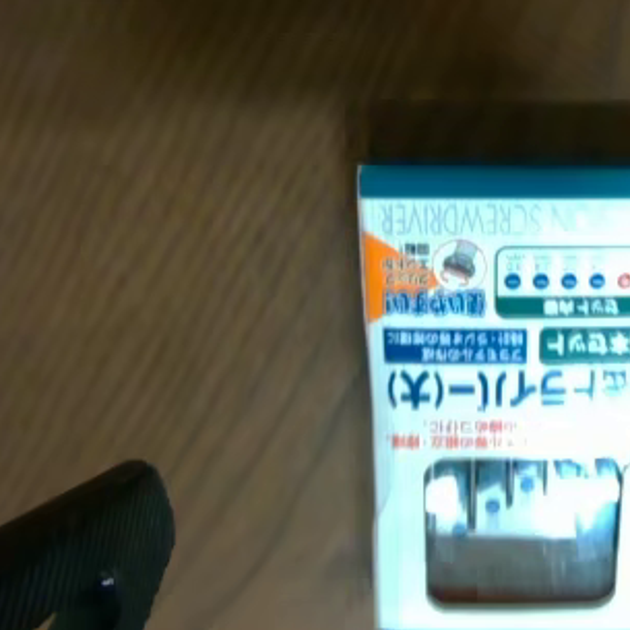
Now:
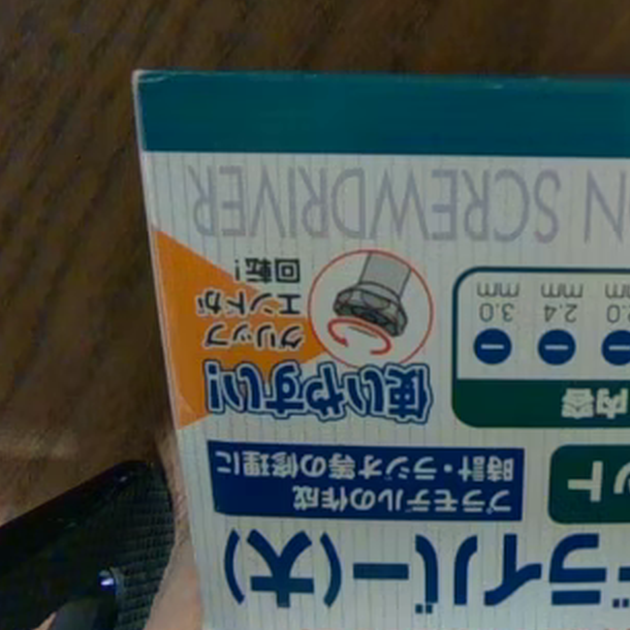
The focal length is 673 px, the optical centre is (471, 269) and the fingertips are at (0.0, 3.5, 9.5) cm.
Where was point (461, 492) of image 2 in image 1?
[499, 350]
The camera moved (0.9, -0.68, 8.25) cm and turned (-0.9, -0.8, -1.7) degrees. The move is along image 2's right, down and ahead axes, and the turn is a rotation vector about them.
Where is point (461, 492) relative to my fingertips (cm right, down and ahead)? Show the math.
Same point in image 1: (499, 350)
Lens distortion: small
Without the rotation = (499, 350) rotated by (0.9, 0.8, 1.7) degrees = (506, 340)
Shift in y = 340 - 492 = -152 px
Pixels from centre = 340 - 269 = 71 px
Depth = (focal length * move down - pixels from centre * move ahead) / shift = (673 * (-0.68) - 71 * 8.25) / (-152) = (-457.64 - 585.75) / (-152) = -1043.39 / (-152) = 6.9 cm
Right of the camera = (x - centre x) * depth / focal length = (461 - 471) * 6.9 / 673 = -0.1 cm
Down from the camera = (y - centre y) * depth / focal length = (492 - 269) * 6.9 / 673 = 2.3 cm
From the fingertips = (right, down, depth) - fingertips = (-0.1, 2.3, 6.9) - (0.0, 3.5, 9.5) = (-0.1, -1.2, -2.6) cm
Is that point where the fingertips would close? no
